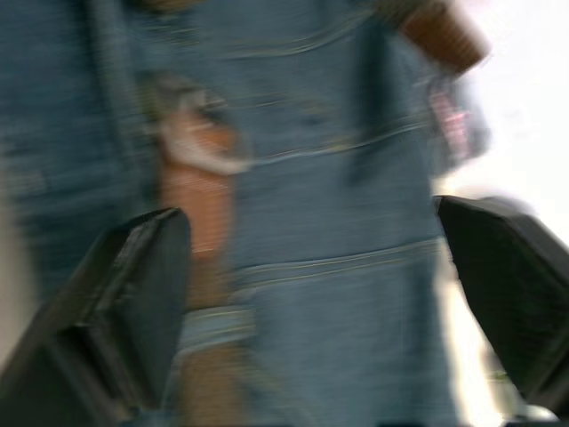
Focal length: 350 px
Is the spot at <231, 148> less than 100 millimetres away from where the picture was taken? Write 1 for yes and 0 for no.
0
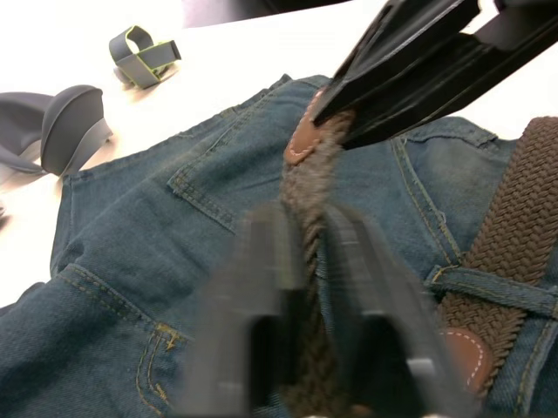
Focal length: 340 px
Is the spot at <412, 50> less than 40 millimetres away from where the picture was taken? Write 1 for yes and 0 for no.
0
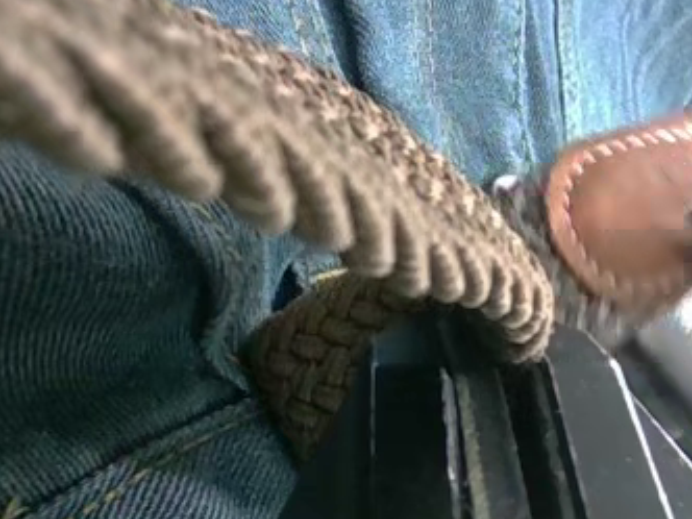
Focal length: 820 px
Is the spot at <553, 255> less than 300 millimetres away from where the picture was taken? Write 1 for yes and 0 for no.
1
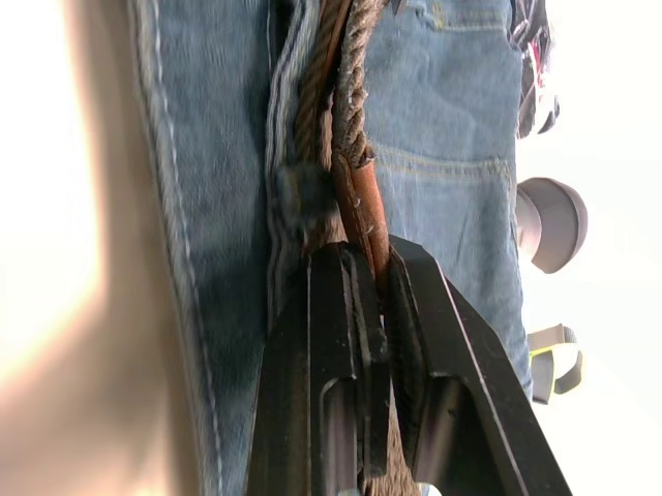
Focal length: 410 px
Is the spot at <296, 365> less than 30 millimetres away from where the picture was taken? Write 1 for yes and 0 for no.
0
